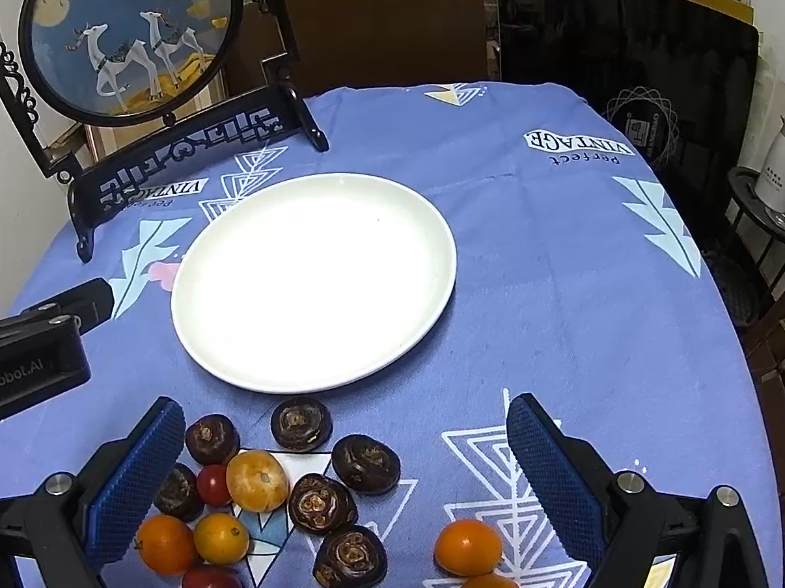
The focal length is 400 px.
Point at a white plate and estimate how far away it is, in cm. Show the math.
Location: (318, 279)
Opposite edges: (173, 321), (454, 244)
Size in the image = sqrt((454 - 173)^2 + (321 - 244)^2) = 291 px
Real size ≈ 25.0 cm
Distance from the camera = focal length * real size / size in the image = 400 * 25.0 / 291 = 34.4 cm
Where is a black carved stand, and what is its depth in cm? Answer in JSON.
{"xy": [267, 112], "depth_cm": 54.3}
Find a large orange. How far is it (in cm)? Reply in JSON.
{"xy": [470, 546], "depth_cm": 18.2}
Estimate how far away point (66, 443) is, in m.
0.290
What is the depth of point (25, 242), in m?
1.093
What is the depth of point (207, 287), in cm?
37.0
